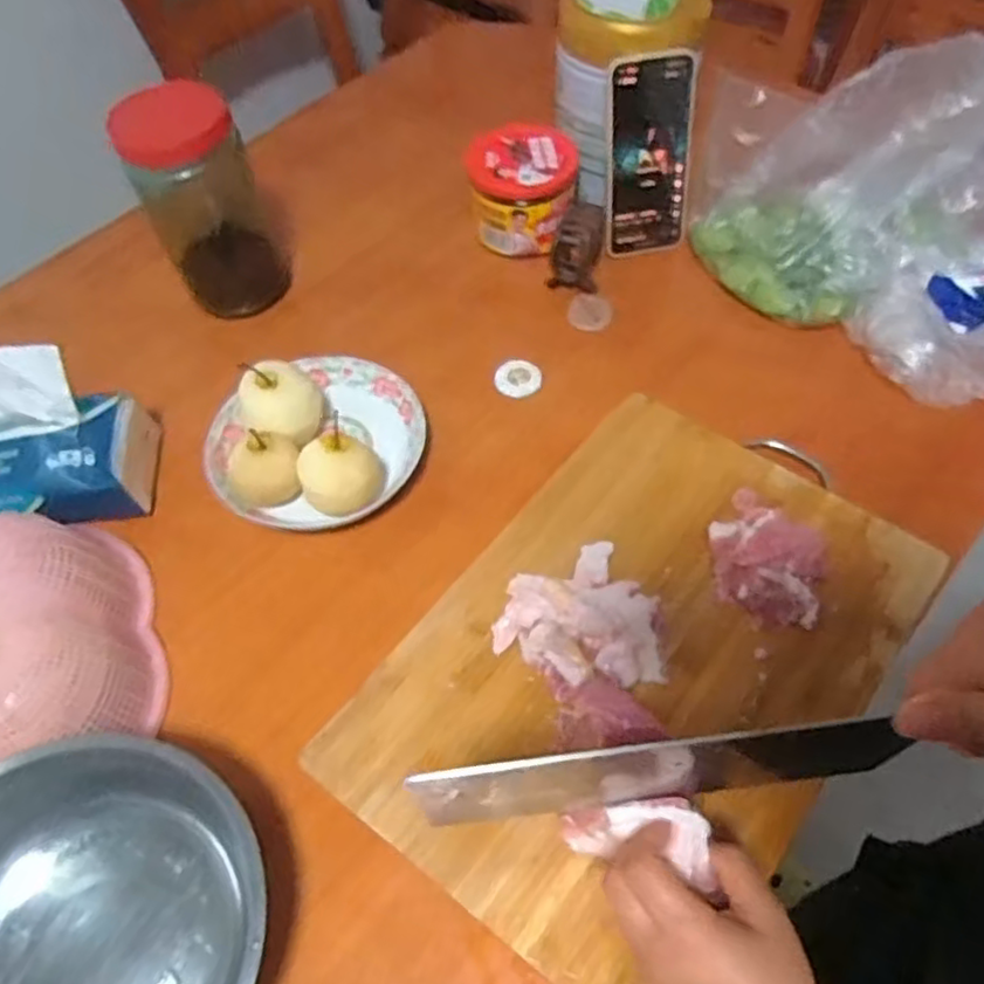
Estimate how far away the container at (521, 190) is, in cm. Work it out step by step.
Opposite edges: (519, 123), (519, 259)
Actual size across the view ~ 13.3 cm
Size in pixels = 259 - 123 = 136 px
Focal length ~ 750 px
Distance from the camera = focal length * actual size / size in pixels = 750 * 13.3 / 136 = 73.3 cm
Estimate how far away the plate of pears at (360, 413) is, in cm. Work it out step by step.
Opposite edges: (203, 444), (427, 444)
Actual size across the view ~ 17.9 cm
Size in pixels = 427 - 203 = 224 px
Distance from the camera = focal length * actual size / size in pixels = 750 * 17.9 / 224 = 59.9 cm
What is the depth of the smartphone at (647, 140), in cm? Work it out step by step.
Opposite edges: (655, 54), (636, 254)
Actual size across the view ~ 18.4 cm
Size in pixels = sqrt((655 - 636)**2 + (254 - 54)**2) = 201 px
Distance from the camera = focal length * actual size / size in pixels = 750 * 18.4 / 201 = 68.7 cm
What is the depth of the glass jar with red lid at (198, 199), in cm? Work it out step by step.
Opposite edges: (148, 86), (261, 312)
Actual size across the view ~ 22.5 cm
Size in pixels = sqrt((261 - 148)**2 + (312 - 86)**2) = 253 px
Distance from the camera = focal length * actual size / size in pixels = 750 * 22.5 / 253 = 66.7 cm
